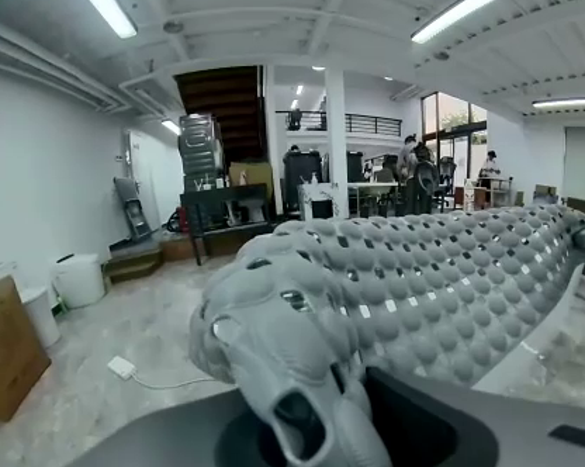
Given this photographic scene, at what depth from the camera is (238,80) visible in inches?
126.57

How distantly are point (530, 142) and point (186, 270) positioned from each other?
7750 millimetres

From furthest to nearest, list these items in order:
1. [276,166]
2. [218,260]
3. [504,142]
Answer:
[504,142] → [276,166] → [218,260]

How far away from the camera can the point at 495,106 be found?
3.14 metres

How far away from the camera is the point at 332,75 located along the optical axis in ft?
9.18

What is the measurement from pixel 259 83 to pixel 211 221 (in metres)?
2.42

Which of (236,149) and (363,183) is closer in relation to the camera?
(363,183)

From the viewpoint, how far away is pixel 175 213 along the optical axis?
3464 millimetres

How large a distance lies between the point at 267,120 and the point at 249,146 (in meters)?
1.23

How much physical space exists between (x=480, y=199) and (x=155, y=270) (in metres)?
5.68

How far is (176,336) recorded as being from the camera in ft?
3.97

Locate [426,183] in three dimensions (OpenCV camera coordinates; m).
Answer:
(1.900, -0.794, 2.681)

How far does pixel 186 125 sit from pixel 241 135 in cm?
141.8

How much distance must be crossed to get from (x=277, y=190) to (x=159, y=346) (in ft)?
8.35

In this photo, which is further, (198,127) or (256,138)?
(256,138)

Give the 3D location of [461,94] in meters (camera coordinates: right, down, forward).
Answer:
(3.148, -2.990, 3.083)

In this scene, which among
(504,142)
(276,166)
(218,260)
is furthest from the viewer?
(504,142)

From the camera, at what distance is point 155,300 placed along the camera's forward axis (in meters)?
1.80

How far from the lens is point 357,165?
328.1 cm

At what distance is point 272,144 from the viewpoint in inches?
127.30

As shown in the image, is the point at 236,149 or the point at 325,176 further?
the point at 236,149

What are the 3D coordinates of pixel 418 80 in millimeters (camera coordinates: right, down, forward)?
(2017, -2826, 2982)

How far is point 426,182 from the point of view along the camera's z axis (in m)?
2.67
